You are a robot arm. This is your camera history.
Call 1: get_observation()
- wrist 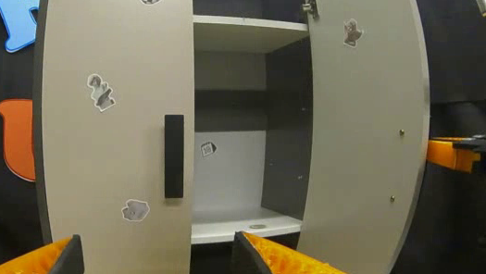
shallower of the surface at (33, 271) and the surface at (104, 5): The surface at (33, 271).
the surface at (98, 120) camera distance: 40.1 cm.
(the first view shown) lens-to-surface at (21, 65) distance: 70.6 cm.
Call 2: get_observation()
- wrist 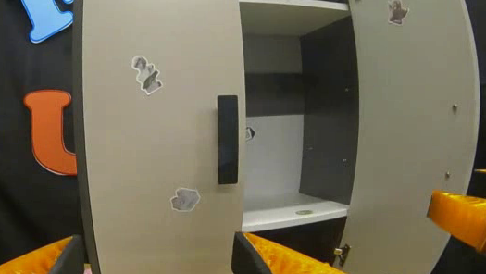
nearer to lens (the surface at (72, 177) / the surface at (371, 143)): The surface at (371, 143).
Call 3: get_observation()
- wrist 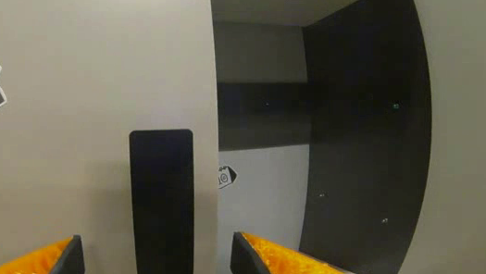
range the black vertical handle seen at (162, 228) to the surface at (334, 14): 41.2 cm.
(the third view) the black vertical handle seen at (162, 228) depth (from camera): 13.6 cm.
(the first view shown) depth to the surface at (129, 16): 39.8 cm.
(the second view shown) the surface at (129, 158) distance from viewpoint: 40.5 cm.
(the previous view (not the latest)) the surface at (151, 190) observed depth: 42.5 cm.
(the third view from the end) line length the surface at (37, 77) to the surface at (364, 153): 49.2 cm.
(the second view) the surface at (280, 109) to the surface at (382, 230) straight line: 44.5 cm.
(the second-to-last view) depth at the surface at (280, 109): 77.2 cm.
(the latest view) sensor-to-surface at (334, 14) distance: 40.2 cm.
